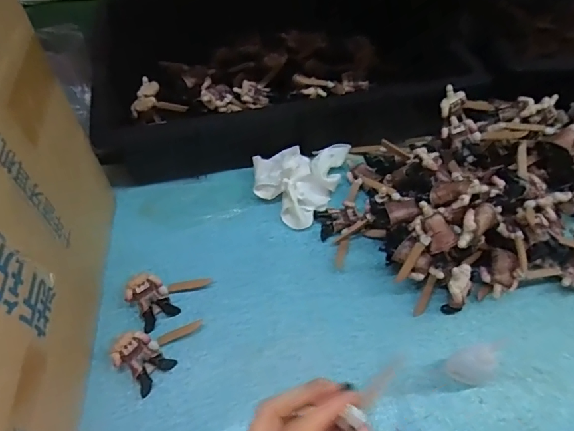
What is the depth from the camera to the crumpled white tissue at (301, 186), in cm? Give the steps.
Edge pixels: (252, 159), (345, 159)
Real span across the line of sight ≈ 10.8 cm
Span in pixels = 345 - 252 = 93 px
Focal length ≈ 420 px
Depth = focal length * real span / span in pixels = 420 * 10.8 / 93 = 48.8 cm
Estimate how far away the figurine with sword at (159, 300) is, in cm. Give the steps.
Edge pixels: (144, 326), (212, 281)
Real span across the line of sight ≈ 8.1 cm
Span in pixels = sqrt((212 - 144)^2 + (326 - 281)^2) = 82 px
Depth = focal length * real span / span in pixels = 420 * 8.1 / 82 = 41.5 cm
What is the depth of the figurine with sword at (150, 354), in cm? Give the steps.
Edge pixels: (202, 323), (139, 390)
Real span across the line of sight ≈ 8.4 cm
Span in pixels = sqrt((202 - 139)^2 + (390 - 323)^2) = 92 px
Depth = focal length * real span / span in pixels = 420 * 8.4 / 92 = 38.3 cm
